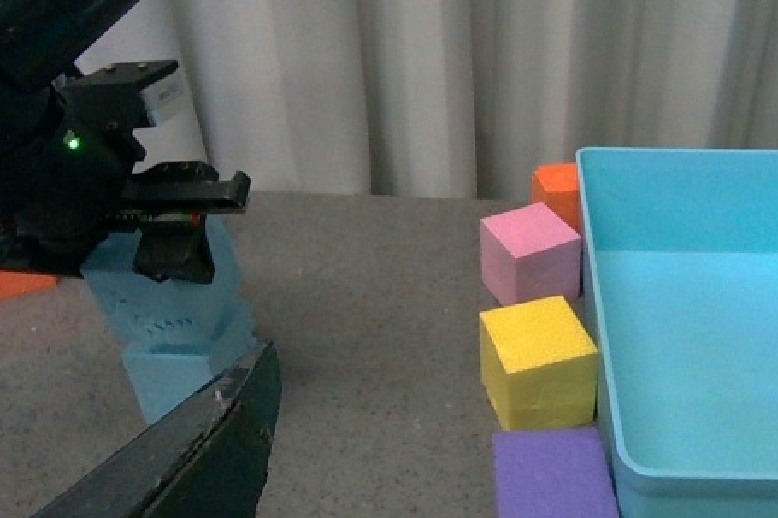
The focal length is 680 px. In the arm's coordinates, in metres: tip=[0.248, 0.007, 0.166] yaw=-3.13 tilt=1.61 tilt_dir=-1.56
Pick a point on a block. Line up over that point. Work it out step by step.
Block: pixel (541, 356)
Spot straight below the gripper: below the image
Offset right in the image ~ 0.016 m
Offset up in the image ~ 0.244 m
Image right, in the arm's axes = (cos(yaw), sin(yaw)) = (cos(-3.13), sin(-3.13)) = (-1.000, -0.012)
Image up, in the arm's axes = (-sin(yaw), cos(yaw)) = (0.012, -1.000)
Move = offset right * image right + offset up * image up = 0.016 * (-1.000, -0.012) + 0.244 * (0.012, -1.000) = (-0.013, -0.244) m
New position = tip + move = (0.248, 0.007) + (-0.013, -0.244) = (0.235, -0.237) m
Length of the move = sqrt((-0.013)**2 + (-0.244)**2) = 0.244 m
Lined up before moving (within 0.02 m)? 0.244 >= 0.02, so no
